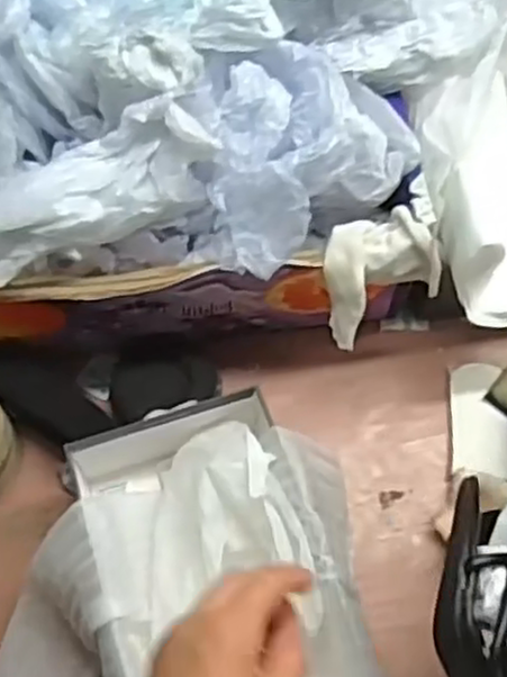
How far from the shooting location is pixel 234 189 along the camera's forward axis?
0.571 m

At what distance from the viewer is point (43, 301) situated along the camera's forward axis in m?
0.605

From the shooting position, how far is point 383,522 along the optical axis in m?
0.658

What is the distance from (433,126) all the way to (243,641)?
1.346 ft

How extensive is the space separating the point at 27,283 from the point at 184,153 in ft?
0.524

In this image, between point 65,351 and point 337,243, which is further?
point 65,351

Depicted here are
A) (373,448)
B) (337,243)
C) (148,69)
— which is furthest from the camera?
(373,448)

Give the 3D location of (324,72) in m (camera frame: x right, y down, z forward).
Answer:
(0.052, -0.195, 0.598)

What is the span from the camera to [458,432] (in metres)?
0.683

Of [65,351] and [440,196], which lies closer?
[440,196]

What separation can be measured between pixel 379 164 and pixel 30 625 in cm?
42.9

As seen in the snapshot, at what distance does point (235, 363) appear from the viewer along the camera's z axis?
734 mm

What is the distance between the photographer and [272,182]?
0.539 metres

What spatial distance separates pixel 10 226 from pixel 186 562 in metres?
0.268

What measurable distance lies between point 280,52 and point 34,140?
0.201 m

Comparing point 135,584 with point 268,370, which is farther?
point 268,370

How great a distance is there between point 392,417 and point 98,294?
0.916 ft

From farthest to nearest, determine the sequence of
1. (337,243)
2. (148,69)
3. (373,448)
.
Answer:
1. (373,448)
2. (337,243)
3. (148,69)

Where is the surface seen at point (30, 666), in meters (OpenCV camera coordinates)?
(-0.163, 0.240, 0.581)

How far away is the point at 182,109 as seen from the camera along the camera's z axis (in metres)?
0.545

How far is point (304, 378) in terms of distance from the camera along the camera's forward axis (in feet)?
2.389

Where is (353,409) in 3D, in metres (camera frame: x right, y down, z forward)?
(0.088, 0.063, 0.712)

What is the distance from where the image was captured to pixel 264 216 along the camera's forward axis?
0.573 m
